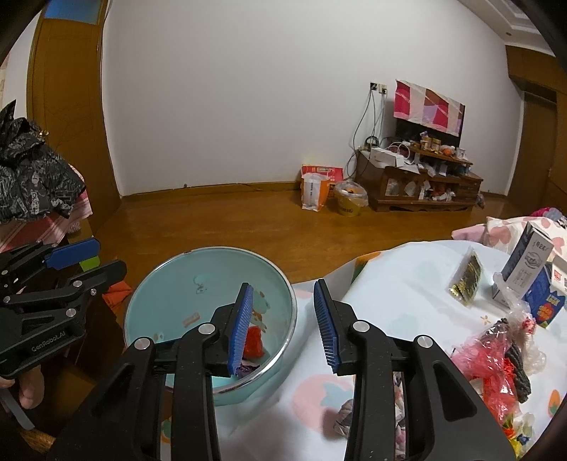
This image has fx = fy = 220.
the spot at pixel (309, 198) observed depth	1.66 meters.
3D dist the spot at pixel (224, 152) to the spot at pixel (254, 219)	0.71 meters.
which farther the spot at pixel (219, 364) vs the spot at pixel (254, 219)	The spot at pixel (254, 219).
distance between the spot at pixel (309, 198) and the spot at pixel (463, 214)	1.74 meters.
